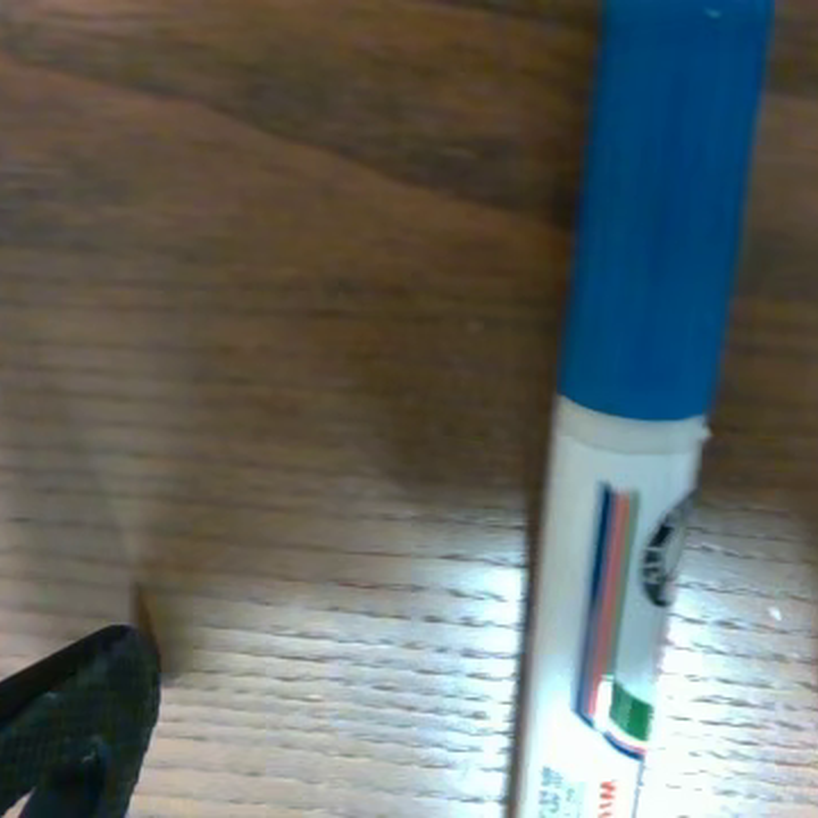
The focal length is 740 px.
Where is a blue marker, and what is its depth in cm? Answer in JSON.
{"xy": [682, 48], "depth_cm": 6.0}
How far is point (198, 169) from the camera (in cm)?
7.7
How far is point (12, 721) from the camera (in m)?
0.07
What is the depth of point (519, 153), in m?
0.08
